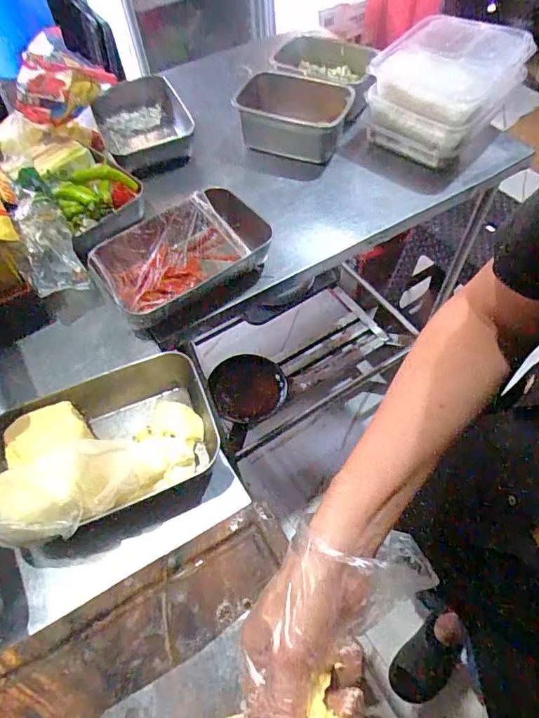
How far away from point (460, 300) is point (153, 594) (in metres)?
0.351

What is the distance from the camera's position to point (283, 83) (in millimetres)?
792

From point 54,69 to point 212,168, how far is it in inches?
10.52

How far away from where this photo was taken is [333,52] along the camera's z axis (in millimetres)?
805

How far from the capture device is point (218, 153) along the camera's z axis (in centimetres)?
79.7

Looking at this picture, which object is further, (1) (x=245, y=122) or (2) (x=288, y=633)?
(1) (x=245, y=122)

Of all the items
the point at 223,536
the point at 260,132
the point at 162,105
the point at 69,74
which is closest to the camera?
the point at 223,536

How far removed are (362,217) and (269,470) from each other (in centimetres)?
84.1

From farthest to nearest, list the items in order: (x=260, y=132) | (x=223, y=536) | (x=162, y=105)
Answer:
1. (x=162, y=105)
2. (x=260, y=132)
3. (x=223, y=536)

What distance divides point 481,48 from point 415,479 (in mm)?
736

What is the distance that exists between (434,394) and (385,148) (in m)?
0.592

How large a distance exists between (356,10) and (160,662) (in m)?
2.562

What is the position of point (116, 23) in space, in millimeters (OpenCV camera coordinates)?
(-735, -1610, 2128)

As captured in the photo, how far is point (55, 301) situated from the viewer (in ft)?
1.928

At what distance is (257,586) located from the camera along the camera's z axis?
0.376 meters

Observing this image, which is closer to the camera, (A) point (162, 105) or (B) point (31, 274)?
(B) point (31, 274)

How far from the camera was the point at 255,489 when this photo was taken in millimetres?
1274

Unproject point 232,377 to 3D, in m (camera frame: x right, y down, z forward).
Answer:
(-0.099, 0.050, 1.190)

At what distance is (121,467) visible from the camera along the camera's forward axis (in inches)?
16.64

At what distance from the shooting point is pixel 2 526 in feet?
1.238

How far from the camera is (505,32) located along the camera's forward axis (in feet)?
2.371

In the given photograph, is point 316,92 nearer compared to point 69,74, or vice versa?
point 69,74

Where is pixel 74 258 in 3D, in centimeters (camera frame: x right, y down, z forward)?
(-26.4, -13.6, 60.0)
